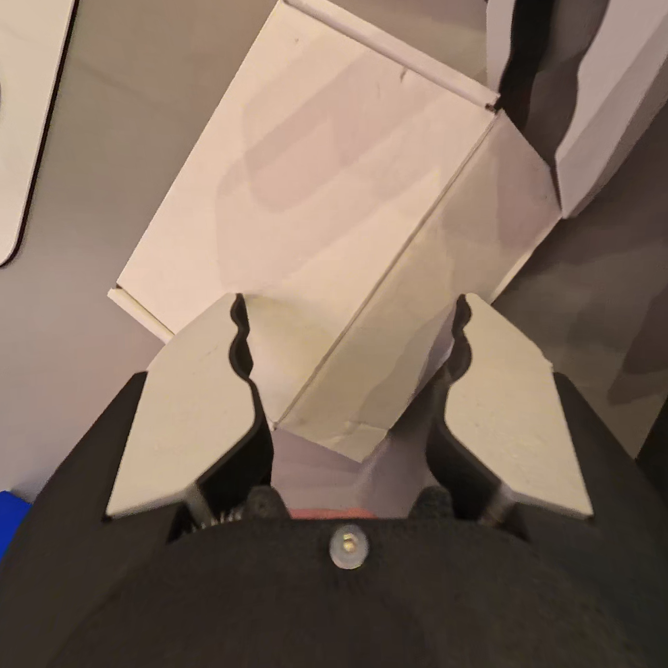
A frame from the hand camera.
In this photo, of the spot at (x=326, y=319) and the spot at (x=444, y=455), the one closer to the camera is the spot at (x=444, y=455).
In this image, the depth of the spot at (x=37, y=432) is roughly 10.1 inches.
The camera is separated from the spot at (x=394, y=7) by 6.6 inches.
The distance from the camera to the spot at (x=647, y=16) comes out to 2.8 inches.
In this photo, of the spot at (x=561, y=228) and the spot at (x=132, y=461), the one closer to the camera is the spot at (x=132, y=461).
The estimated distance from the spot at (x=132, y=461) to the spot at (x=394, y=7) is 9.3 inches.
